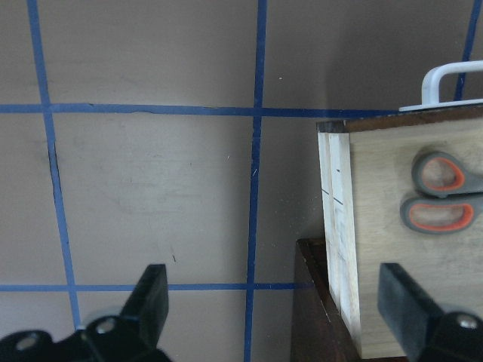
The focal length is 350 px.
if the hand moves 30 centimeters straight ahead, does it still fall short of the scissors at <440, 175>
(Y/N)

N

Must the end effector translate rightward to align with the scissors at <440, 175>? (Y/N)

Y

